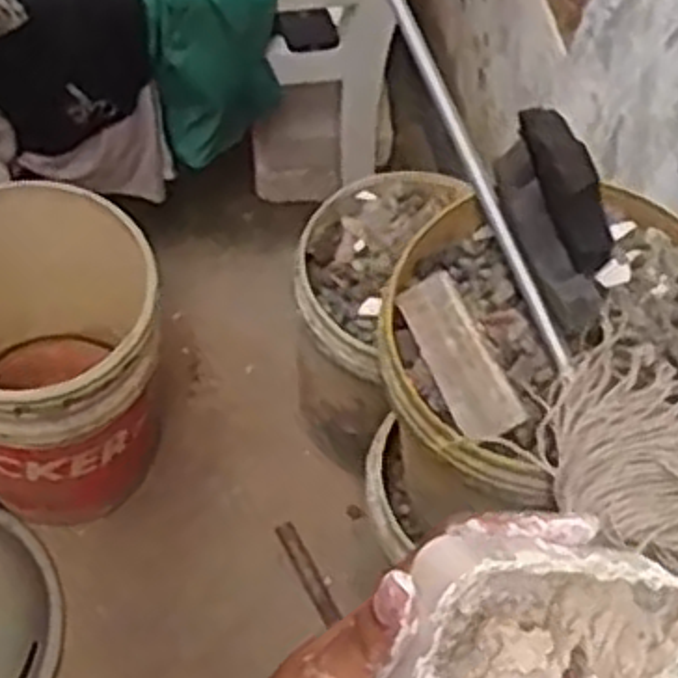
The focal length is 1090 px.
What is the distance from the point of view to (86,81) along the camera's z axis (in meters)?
1.542

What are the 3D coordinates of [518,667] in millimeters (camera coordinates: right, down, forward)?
(60, 110, 363)

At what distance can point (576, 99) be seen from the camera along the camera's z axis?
1.448 metres

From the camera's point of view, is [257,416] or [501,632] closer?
[501,632]

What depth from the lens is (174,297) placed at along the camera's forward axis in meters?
1.977

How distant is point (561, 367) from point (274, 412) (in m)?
0.823

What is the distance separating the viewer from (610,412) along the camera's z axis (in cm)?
89.9

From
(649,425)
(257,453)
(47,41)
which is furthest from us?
(257,453)

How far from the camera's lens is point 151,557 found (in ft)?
5.421

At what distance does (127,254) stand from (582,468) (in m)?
0.935

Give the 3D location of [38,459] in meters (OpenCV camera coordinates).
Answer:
(-0.402, 0.161, 1.430)

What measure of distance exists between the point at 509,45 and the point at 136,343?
0.830 metres

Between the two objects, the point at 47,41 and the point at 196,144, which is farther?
the point at 196,144

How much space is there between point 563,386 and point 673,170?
41.9cm

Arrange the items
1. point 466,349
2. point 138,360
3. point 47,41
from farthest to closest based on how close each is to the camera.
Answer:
point 47,41 > point 138,360 > point 466,349

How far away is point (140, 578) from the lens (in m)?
1.638

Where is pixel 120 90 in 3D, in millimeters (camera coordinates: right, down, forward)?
(-312, -352, 1555)

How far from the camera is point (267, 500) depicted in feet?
5.354

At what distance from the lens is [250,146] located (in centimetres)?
197.5

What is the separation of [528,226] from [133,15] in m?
0.788

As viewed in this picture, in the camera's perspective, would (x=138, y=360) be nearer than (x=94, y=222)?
Yes

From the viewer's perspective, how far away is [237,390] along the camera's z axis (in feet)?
5.801

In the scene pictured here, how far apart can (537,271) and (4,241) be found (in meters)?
0.802
